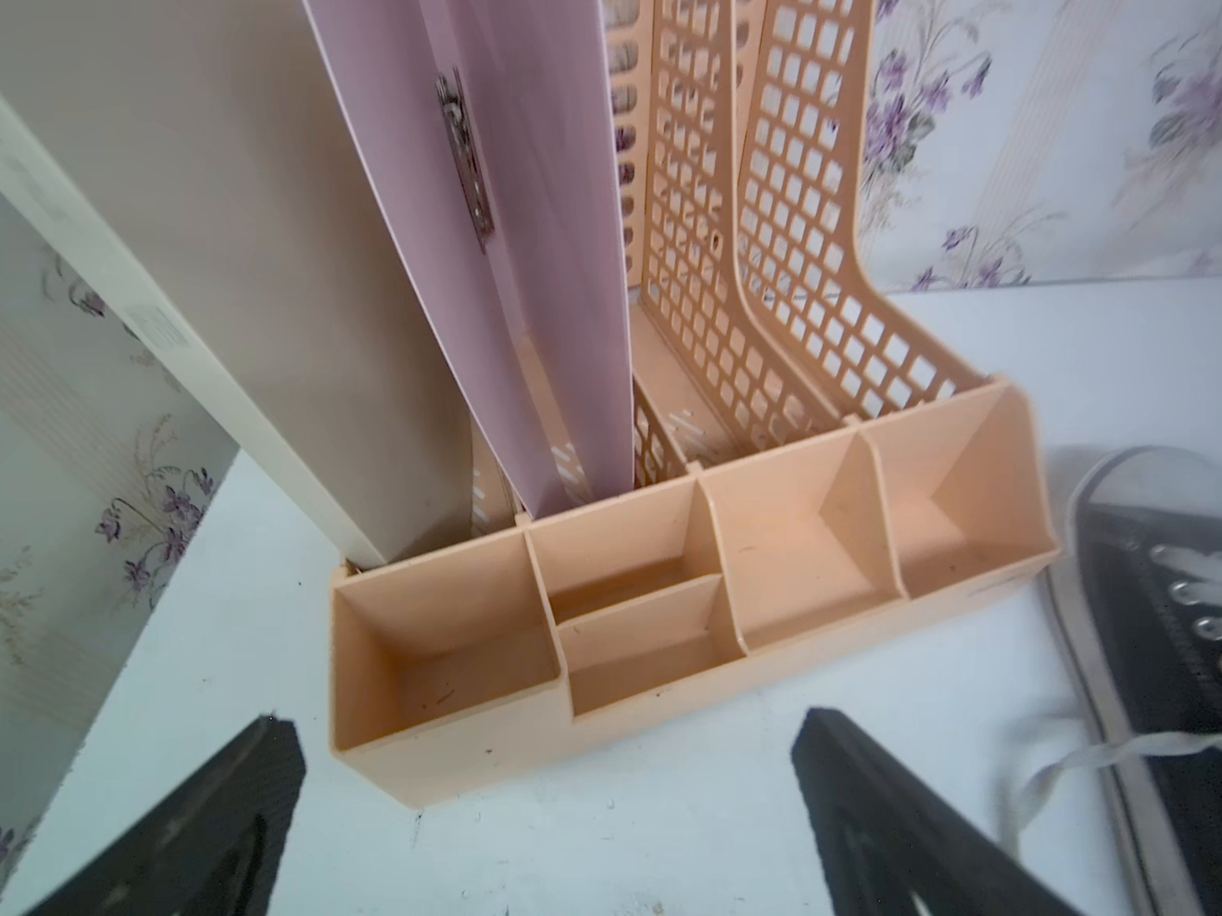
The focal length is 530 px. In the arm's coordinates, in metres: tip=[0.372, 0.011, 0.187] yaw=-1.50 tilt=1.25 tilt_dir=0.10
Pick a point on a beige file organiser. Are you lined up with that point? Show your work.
Beige file organiser: at (835, 510)
Where the gripper would land if it went straight down: (586, 886)
Error right in the picture ~ 0.136 m
Error up in the picture ~ 0.135 m
Picture right, in the arm's axes = (cos(yaw), sin(yaw)) = (cos(-1.50), sin(-1.50)) = (0.071, -0.997)
Picture up, in the arm's axes = (-sin(yaw), cos(yaw)) = (0.997, 0.071)
Move = error right * picture right + error up * picture up = 0.136 * (0.071, -0.997) + 0.135 * (0.997, 0.071) = (0.144, -0.126) m
Goal = tip + move = (0.372, 0.011) + (0.144, -0.126) = (0.516, -0.115) m
Distance to move = sqrt(0.144**2 + (-0.126)**2) = 0.191 m
Lined up (within 0.02 m)? 0.191 >= 0.02, so no
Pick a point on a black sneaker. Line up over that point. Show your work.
Black sneaker: at (1176, 592)
Where the gripper would land if it went straight down: (586, 886)
Error right in the picture ~ 0.281 m
Error up in the picture ~ 0.093 m
Picture right, in the arm's axes = (cos(yaw), sin(yaw)) = (cos(-1.50), sin(-1.50)) = (0.071, -0.997)
Picture up, in the arm's axes = (-sin(yaw), cos(yaw)) = (0.997, 0.071)
Move = error right * picture right + error up * picture up = 0.281 * (0.071, -0.997) + 0.093 * (0.997, 0.071) = (0.113, -0.274) m
Goal = tip + move = (0.372, 0.011) + (0.113, -0.274) = (0.485, -0.263) m
Distance to move = sqrt(0.113**2 + (-0.274)**2) = 0.296 m
Already lined up (within 0.02 m)? 0.296 >= 0.02, so no
